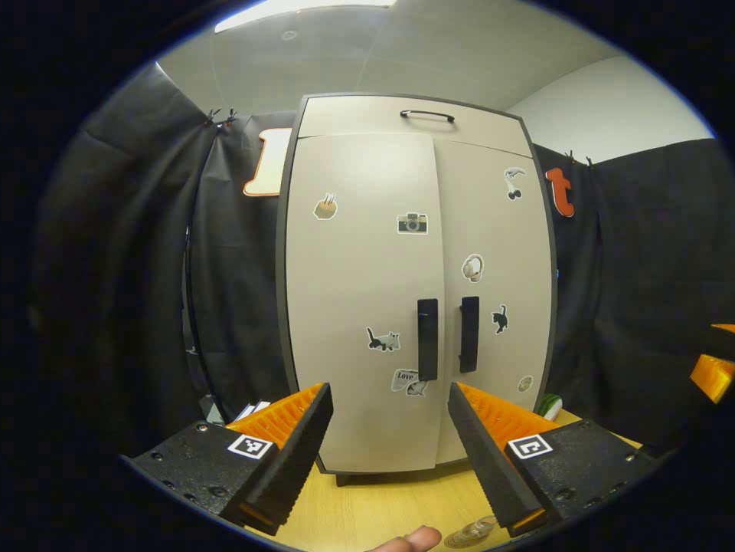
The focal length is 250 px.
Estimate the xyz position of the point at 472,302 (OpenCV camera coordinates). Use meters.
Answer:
(0.162, 0.047, 0.353)

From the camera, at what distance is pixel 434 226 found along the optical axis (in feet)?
1.19

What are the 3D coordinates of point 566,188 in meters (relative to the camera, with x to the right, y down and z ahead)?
(0.786, -0.409, 0.680)

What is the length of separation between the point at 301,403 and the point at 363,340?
232mm

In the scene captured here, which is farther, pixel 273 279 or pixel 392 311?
pixel 273 279

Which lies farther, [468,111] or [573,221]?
[573,221]

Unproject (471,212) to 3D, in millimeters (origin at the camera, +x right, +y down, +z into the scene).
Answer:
(176, -125, 381)

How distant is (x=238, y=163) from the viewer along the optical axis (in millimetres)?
668

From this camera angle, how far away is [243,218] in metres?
0.67

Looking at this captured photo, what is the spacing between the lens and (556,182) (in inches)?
26.46

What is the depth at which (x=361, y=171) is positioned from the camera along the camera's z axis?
0.36 m

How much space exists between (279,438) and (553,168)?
1.14 m

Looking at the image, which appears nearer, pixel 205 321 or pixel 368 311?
pixel 368 311

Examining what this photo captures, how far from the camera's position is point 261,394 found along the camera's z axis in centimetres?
66.8

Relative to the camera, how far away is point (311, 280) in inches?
13.75

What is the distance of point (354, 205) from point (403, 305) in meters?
0.18

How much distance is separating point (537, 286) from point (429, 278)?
22.9 centimetres

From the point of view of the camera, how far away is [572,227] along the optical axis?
0.67 metres

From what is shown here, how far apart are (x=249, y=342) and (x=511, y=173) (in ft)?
2.78

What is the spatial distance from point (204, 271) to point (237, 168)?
0.39 m

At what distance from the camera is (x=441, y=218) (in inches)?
14.85
